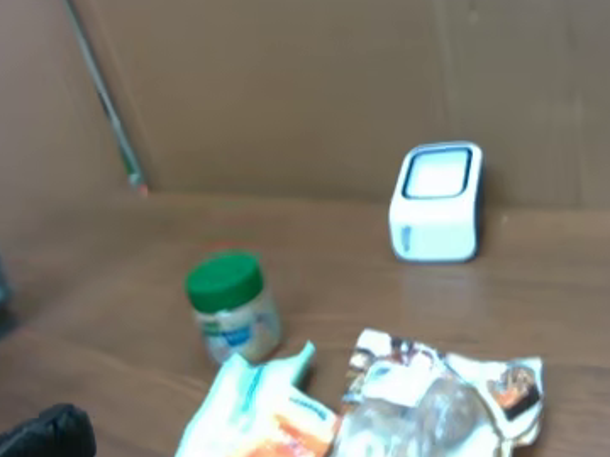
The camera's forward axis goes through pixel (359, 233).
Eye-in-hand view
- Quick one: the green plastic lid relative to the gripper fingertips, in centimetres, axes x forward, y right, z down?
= (36.2, -11.3, 0.9)
